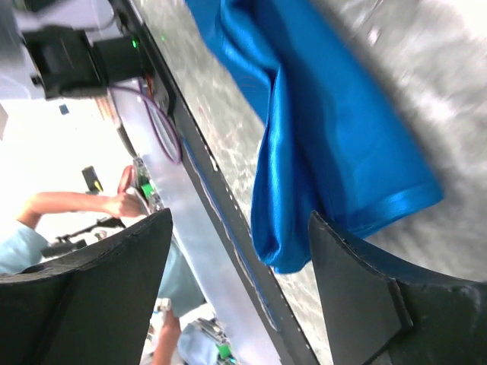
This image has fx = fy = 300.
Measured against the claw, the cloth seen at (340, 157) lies right.
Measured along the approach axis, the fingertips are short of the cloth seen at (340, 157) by 29 mm.
